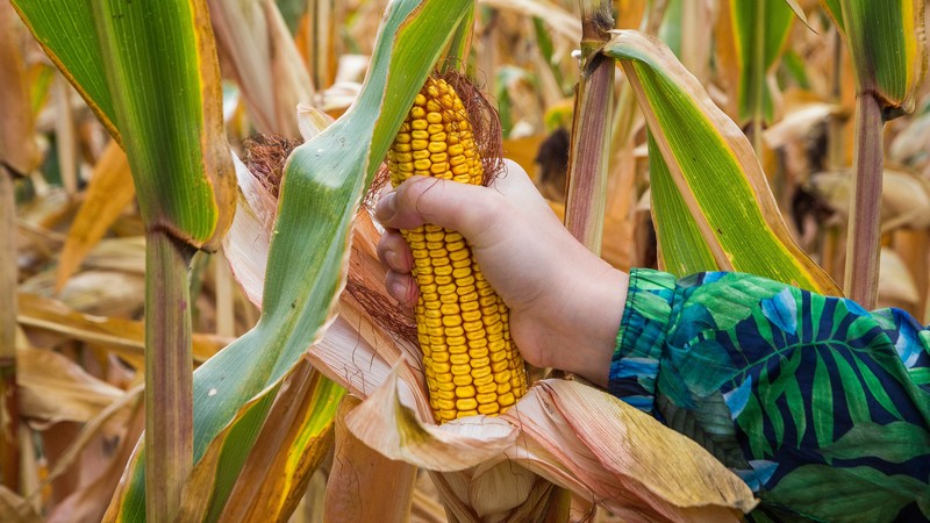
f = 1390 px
viewer distance to the corn cob located at [453, 271]:
70.3cm
point [705, 417] depth:
68.9cm
distance between the corn cob located at [453, 271] and point [558, 293]:
5.4cm
camera depth of point [558, 293]:
70.7cm
viewer distance to point [298, 399]:
78.4cm
depth reading for point [773, 371]:
68.2cm
